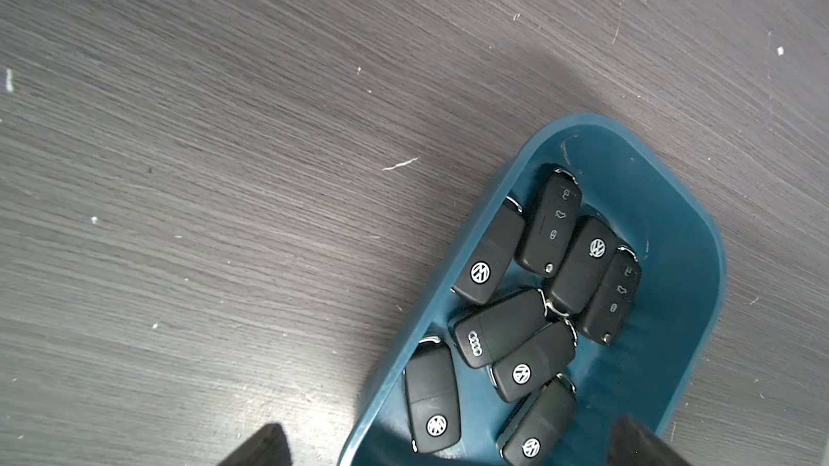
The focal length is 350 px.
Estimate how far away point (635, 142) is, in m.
0.18
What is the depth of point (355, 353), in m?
0.22
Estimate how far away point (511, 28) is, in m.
0.23
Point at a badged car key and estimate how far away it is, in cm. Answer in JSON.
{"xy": [551, 222], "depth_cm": 22.6}
